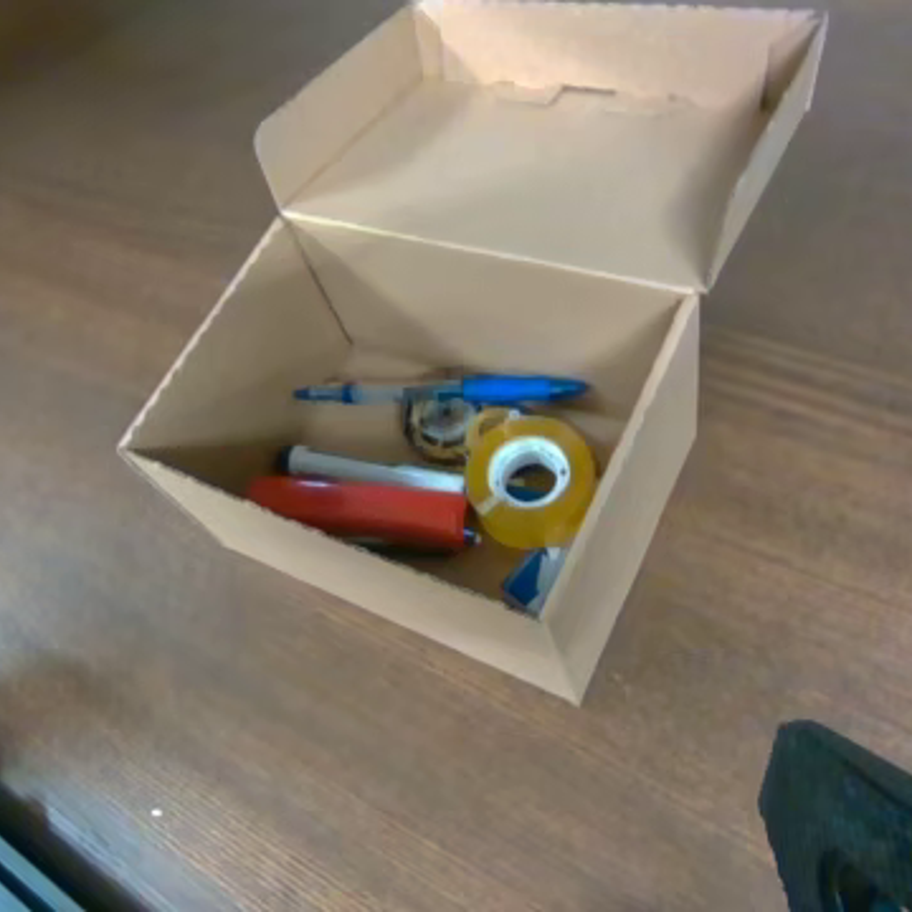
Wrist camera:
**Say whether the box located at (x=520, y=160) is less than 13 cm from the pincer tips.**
no

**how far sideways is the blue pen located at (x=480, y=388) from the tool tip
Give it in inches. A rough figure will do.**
right 2 in

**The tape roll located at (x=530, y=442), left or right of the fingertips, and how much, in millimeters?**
right 66 mm

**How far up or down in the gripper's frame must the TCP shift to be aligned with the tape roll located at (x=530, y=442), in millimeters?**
down 73 mm

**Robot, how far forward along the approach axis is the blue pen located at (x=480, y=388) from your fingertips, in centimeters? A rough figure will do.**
29 cm

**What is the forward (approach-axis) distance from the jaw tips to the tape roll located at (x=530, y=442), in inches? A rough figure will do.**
10 in

